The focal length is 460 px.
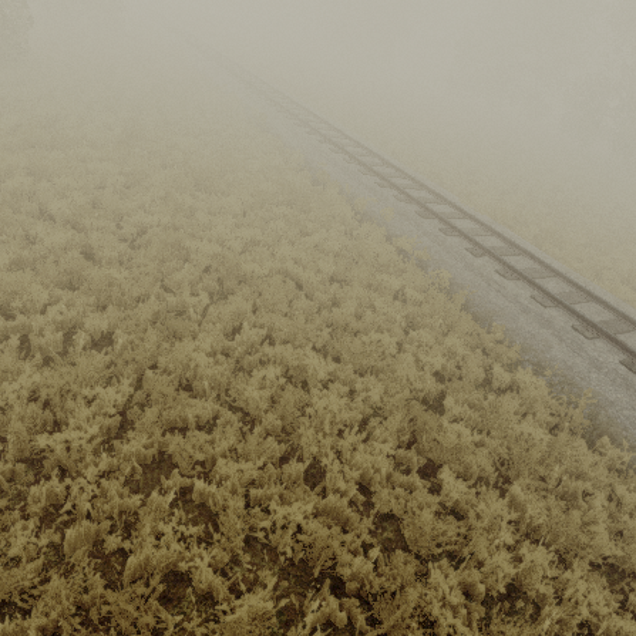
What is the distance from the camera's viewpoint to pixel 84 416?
19.5 feet

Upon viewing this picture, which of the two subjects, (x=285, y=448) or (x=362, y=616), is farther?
(x=285, y=448)

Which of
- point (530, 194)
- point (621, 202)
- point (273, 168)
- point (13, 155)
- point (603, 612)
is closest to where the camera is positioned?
point (603, 612)

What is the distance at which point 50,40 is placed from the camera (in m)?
23.9

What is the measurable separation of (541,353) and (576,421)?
1911mm

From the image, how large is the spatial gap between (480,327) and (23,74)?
65.1 ft

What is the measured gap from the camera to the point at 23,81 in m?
17.7

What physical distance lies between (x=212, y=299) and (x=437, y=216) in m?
8.21

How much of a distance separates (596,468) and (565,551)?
1968 mm

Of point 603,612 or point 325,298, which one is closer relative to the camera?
point 603,612

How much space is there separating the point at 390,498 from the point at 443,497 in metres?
0.80

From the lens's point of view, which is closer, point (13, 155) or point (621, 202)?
point (13, 155)

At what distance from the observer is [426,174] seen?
19961 millimetres

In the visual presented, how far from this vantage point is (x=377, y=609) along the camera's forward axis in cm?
511

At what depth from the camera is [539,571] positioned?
219 inches

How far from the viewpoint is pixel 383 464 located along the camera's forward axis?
6.34m

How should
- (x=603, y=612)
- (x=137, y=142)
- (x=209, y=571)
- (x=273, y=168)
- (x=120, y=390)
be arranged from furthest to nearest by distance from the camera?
(x=273, y=168)
(x=137, y=142)
(x=120, y=390)
(x=603, y=612)
(x=209, y=571)

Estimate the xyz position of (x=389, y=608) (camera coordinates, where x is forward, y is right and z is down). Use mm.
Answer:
(4990, 751, 2982)
